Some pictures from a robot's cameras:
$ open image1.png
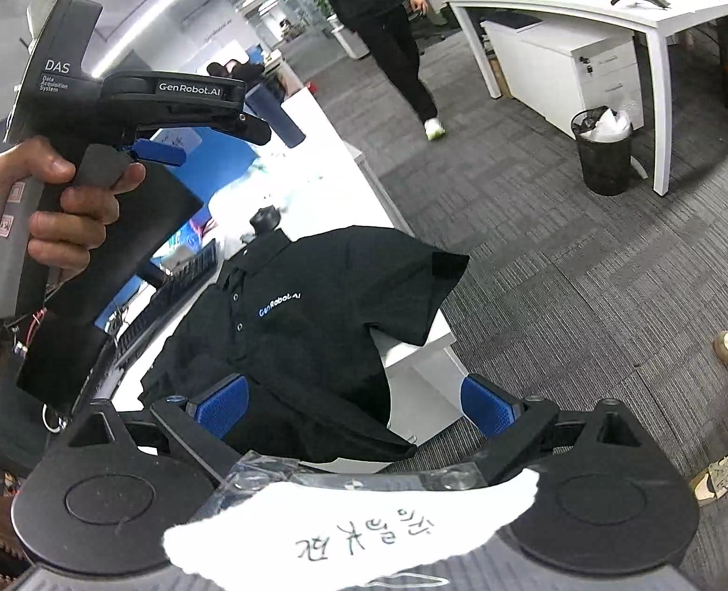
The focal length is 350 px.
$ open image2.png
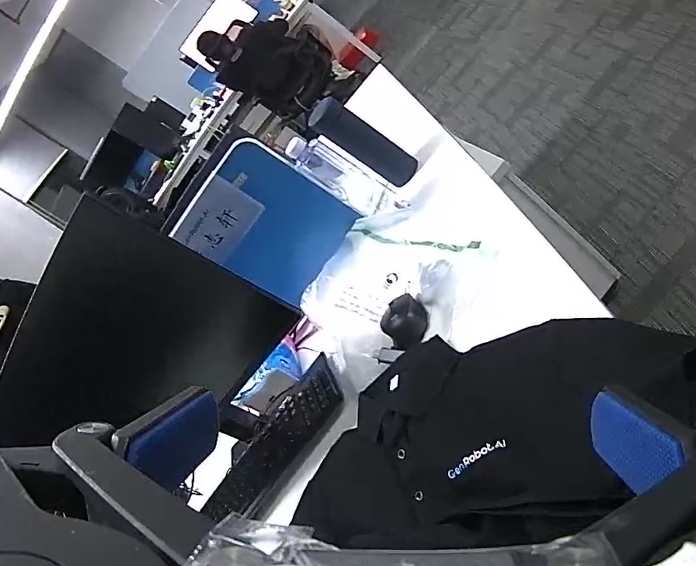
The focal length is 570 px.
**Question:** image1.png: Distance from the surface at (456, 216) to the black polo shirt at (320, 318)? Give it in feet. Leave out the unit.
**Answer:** 3.8

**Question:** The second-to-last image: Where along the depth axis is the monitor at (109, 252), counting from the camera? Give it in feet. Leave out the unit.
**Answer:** 2.2

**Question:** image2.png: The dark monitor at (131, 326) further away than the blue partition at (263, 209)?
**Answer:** no

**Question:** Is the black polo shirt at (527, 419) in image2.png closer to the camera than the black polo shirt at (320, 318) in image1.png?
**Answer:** no

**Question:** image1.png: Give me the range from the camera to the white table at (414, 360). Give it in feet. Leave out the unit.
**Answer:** 1.2

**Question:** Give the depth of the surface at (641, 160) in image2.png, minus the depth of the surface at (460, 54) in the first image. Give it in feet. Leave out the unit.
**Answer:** -2.9

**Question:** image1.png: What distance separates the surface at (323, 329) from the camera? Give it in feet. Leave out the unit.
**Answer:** 1.3

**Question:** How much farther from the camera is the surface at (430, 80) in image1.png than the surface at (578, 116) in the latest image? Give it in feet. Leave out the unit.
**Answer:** 1.7

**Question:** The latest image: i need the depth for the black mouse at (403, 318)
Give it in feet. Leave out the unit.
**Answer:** 2.5

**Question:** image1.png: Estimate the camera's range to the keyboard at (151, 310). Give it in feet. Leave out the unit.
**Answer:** 2.5

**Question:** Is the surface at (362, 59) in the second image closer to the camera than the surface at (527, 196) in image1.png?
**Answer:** no

